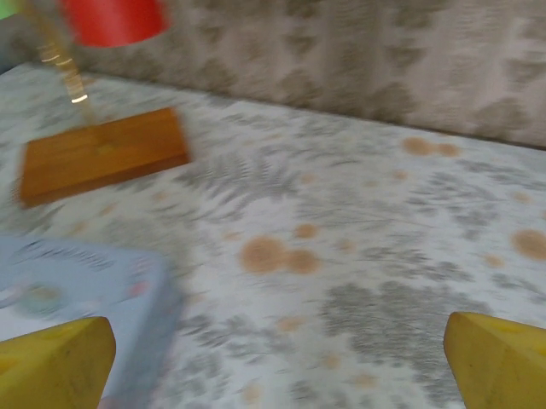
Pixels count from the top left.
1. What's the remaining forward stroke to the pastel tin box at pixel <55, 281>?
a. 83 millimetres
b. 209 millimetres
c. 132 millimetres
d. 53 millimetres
c
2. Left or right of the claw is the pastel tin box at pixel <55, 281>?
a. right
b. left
b
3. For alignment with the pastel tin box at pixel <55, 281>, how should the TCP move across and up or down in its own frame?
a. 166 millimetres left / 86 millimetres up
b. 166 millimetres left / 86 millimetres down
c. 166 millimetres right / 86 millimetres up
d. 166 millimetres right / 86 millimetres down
b
